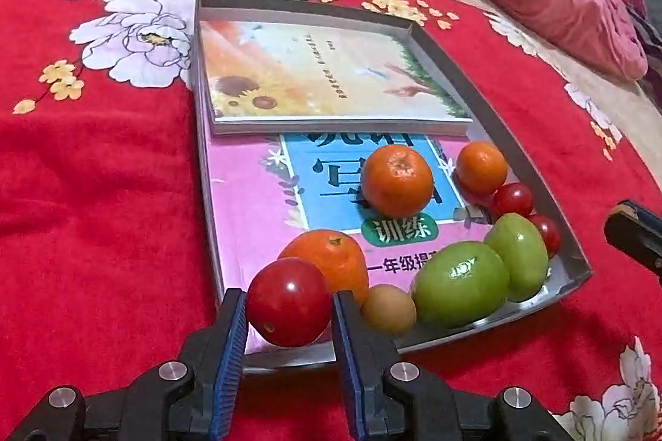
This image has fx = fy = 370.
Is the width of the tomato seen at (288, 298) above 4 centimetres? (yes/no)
no
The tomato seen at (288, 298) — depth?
~11.1 centimetres
